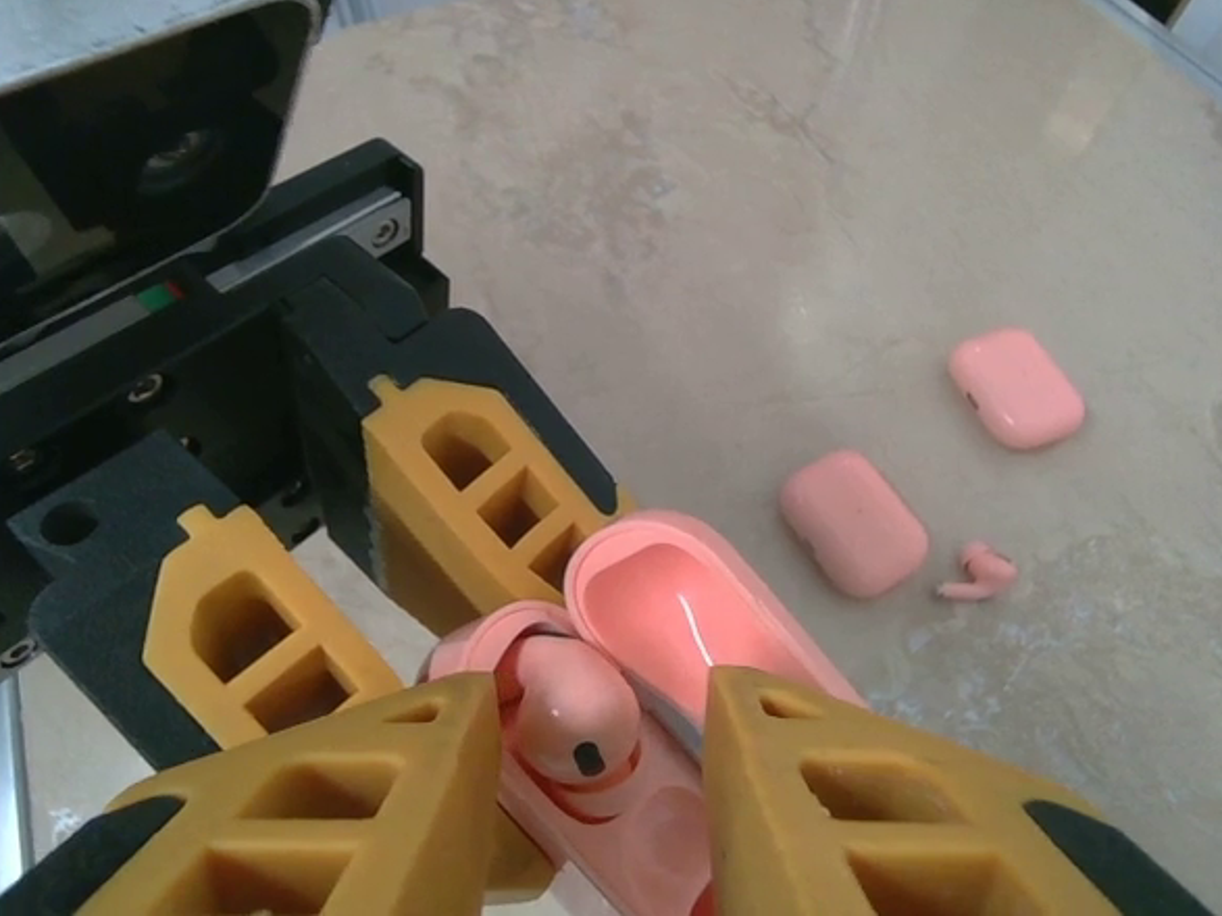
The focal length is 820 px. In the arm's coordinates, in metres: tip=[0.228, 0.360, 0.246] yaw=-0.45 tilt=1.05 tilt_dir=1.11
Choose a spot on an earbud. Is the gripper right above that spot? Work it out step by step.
Earbud: pixel (575, 719)
Going straight down, the gripper lands at: (602, 713)
Offset right in the image ≈ -0.004 m
Offset up in the image ≈ -0.001 m
Image right, in the arm's axes = (cos(yaw), sin(yaw)) = (cos(-0.45), sin(-0.45)) = (0.900, -0.435)
Image up, in the arm's axes = (-sin(yaw), cos(yaw)) = (0.435, 0.900)
Move = offset right × image right + offset up × image up = -0.004 × (0.900, -0.435) + (-0.001) × (0.435, 0.900) = (-0.004, 0.001) m
Goal = tip + move = (0.228, 0.360) + (-0.004, 0.001) = (0.224, 0.361) m
Distance to move = √((-0.004)² + 0.001²) = 0.004 m
Lined up (within 0.02 m)? 0.004 < 0.02, so yes
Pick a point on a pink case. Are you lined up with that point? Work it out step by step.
Pink case: pixel (1014, 386)
Going straight down, the gripper lands at: (602, 713)
Offset right in the image ≈ 0.191 m
Offset up in the image ≈ 0.191 m
Image right, in the arm's axes = (cos(yaw), sin(yaw)) = (cos(-0.45), sin(-0.45)) = (0.900, -0.435)
Image up, in the arm's axes = (-sin(yaw), cos(yaw)) = (0.435, 0.900)
Move = offset right × image right + offset up × image up = 0.191 × (0.900, -0.435) + 0.191 × (0.435, 0.900) = (0.255, 0.089) m
Goal = tip + move = (0.228, 0.360) + (0.255, 0.089) = (0.483, 0.449) m
Distance to move = √(0.255² + 0.089²) = 0.270 m
Lined up (within 0.02 m)? 0.270 ≥ 0.02, so no
